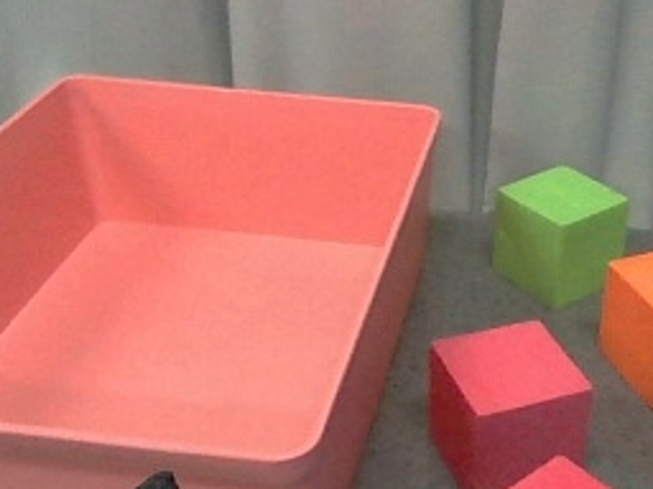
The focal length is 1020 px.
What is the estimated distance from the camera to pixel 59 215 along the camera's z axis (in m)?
0.679

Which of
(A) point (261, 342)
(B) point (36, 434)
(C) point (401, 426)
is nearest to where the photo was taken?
(B) point (36, 434)

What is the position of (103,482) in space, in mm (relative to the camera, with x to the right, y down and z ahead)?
(-82, 89, 390)

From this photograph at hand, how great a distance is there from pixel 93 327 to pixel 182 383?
0.081m

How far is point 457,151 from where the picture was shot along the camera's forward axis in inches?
29.06

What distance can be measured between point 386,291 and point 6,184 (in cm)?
24.4

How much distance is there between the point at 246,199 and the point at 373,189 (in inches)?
3.46

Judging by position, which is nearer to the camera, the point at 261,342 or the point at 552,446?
the point at 552,446

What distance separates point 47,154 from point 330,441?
34.1cm

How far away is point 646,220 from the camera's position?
727mm

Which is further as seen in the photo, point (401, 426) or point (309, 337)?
point (309, 337)

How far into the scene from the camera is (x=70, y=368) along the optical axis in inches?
23.15

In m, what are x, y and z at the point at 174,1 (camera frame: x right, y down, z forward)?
(-0.101, -0.167, 0.748)

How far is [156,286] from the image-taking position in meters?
0.659

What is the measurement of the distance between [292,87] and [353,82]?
0.044 metres

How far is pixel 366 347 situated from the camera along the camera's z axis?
0.458m

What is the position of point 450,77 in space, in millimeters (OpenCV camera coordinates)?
(86, -115, 711)

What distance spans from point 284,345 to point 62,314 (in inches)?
5.35

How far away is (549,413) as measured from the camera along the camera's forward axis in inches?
17.90

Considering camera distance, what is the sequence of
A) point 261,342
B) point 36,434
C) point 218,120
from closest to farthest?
1. point 36,434
2. point 261,342
3. point 218,120

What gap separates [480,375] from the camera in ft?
1.540

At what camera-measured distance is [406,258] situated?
0.575m
